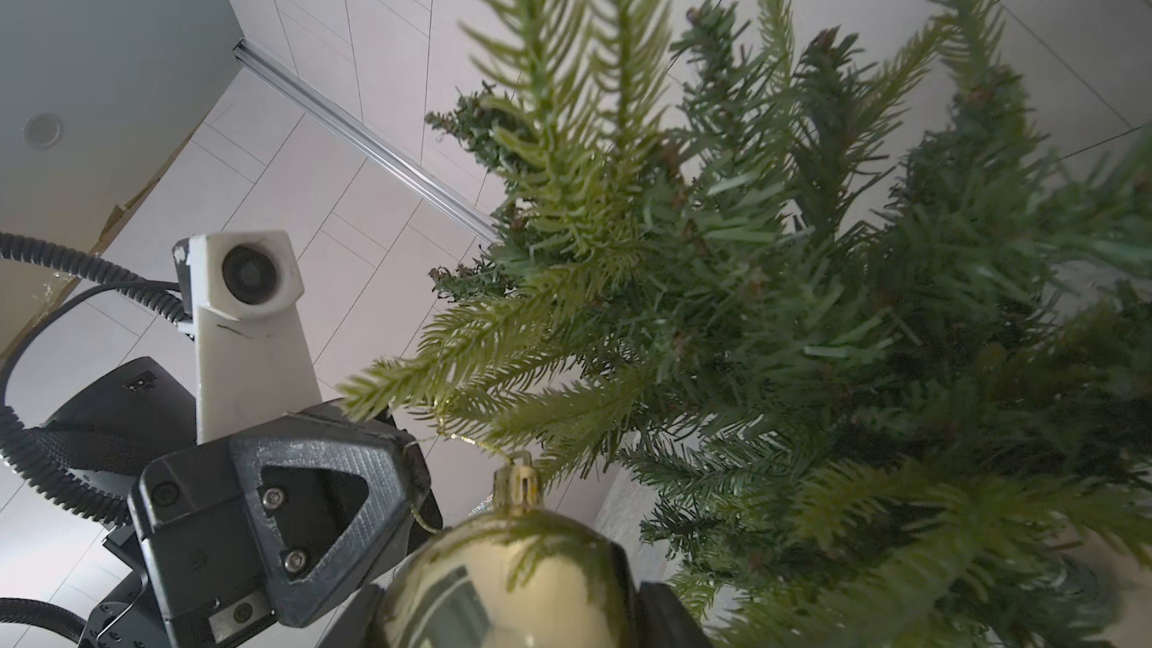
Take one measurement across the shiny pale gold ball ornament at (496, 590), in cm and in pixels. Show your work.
True size ≈ 4.5 cm
Edges: (388, 590), (628, 590)
Size in the image = 628 - 388 = 240 px
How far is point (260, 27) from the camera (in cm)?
75.9
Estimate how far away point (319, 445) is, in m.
0.159
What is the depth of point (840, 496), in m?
0.122
